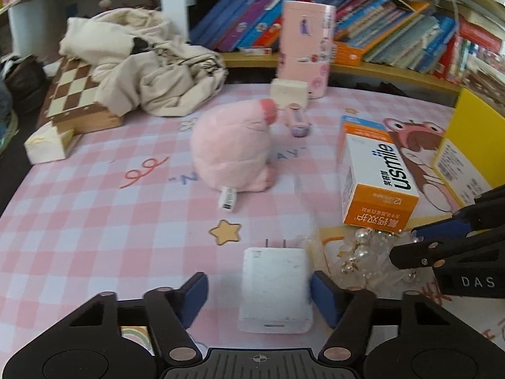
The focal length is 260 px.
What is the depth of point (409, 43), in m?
0.461
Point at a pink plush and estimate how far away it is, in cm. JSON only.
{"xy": [234, 149], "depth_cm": 20.1}
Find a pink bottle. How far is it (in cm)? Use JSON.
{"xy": [306, 48], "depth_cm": 34.4}
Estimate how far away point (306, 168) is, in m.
0.278
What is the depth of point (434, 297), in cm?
17.5
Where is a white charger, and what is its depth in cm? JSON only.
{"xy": [275, 289], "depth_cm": 13.5}
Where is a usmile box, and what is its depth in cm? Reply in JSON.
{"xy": [377, 178], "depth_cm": 18.3}
